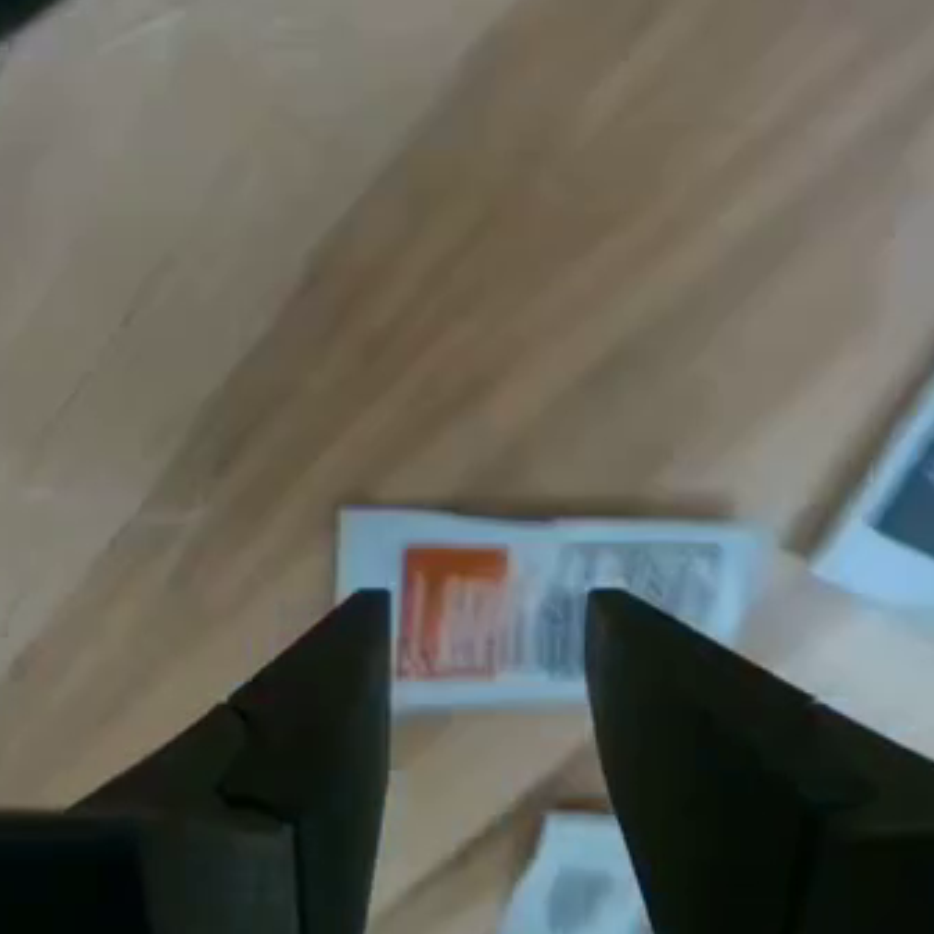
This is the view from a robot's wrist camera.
<question>Are my finger tips less than 21 cm off from the thin white packet at (577,913)?</question>
<answer>Yes</answer>
